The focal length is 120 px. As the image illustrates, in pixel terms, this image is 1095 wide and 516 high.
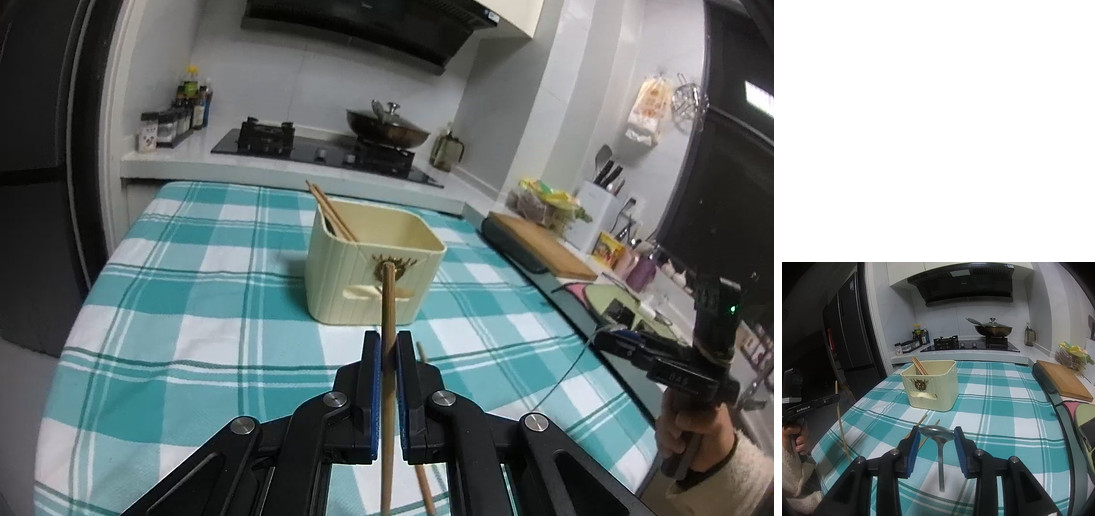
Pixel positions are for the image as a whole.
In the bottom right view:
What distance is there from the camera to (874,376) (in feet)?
3.39

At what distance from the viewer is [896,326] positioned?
920 mm

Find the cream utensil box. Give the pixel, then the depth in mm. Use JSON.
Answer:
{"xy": [938, 387], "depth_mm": 322}

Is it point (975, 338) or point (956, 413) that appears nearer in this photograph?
point (956, 413)

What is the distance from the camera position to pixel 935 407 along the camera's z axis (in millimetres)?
371

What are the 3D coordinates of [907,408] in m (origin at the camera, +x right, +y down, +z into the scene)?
(-0.102, 0.041, 0.414)

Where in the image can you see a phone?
[1089,434]

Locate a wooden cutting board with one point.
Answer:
[1064, 379]

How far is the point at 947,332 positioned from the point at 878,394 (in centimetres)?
101.6

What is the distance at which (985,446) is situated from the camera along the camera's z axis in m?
0.25

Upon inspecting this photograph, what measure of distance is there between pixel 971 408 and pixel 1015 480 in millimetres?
320

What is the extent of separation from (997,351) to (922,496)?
2.586 ft

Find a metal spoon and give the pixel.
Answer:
[941, 465]

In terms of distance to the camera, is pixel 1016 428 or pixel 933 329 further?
pixel 933 329

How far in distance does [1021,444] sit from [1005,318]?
46.80 inches

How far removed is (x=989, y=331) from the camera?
70.7 centimetres

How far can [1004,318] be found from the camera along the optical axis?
33.60 inches

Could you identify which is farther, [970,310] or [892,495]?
[970,310]

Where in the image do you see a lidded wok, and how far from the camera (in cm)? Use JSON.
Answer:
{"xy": [993, 329], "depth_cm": 67.4}

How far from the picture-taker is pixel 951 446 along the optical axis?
0.867ft

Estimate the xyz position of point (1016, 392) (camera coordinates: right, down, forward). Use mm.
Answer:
(299, -18, 378)

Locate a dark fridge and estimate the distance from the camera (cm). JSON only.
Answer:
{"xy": [846, 330], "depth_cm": 84.7}

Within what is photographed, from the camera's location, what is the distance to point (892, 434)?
0.32m
